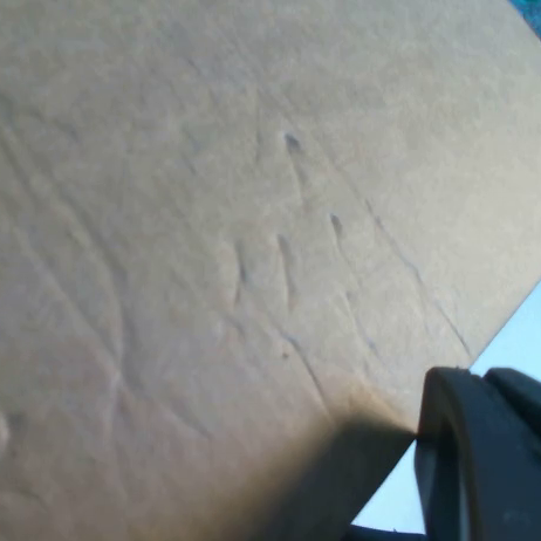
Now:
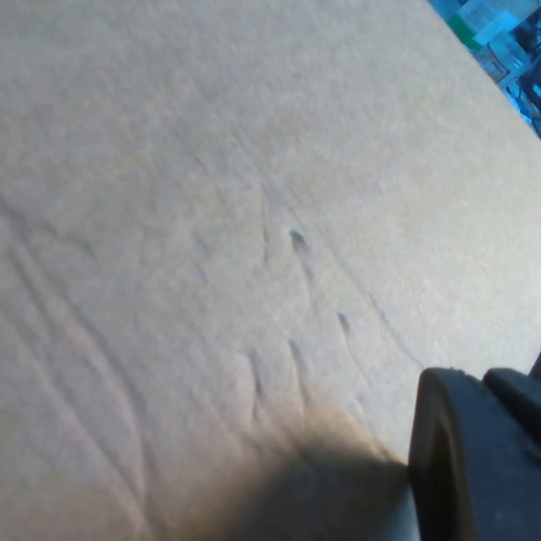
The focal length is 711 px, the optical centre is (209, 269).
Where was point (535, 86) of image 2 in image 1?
out of view
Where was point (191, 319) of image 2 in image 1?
[176, 206]
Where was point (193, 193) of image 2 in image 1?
[185, 93]
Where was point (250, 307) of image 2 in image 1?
[238, 201]
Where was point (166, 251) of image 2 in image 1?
[154, 143]
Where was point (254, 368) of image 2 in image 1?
[239, 256]
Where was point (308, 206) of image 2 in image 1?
[306, 114]
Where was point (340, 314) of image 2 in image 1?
[333, 215]
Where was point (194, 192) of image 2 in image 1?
[186, 92]
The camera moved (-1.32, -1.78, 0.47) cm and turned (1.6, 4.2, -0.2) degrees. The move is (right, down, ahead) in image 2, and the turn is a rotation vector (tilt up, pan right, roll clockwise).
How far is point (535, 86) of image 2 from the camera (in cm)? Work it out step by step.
Match in image 1: out of view, so can't triangulate
Depth by eye ≈ 99.3 cm
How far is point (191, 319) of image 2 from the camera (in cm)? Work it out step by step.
Match in image 1: (176, 206)
Lens distortion: small
With the camera's turn undone = (176, 206) rotated by (-1.6, -4.2, 0.2) degrees = (124, 225)
Shift in y = 225 - 319 = -94 px
Pixels from centre = 225 - 269 = -44 px
Depth = (focal length · move down - pixels from centre · move ahead) / shift = (711 · (-1.78) - (-44) · 0.47) / (-94) = (-1265.58 - (-20.68)) / (-94) = -1244.9 / (-94) = 13.2 cm
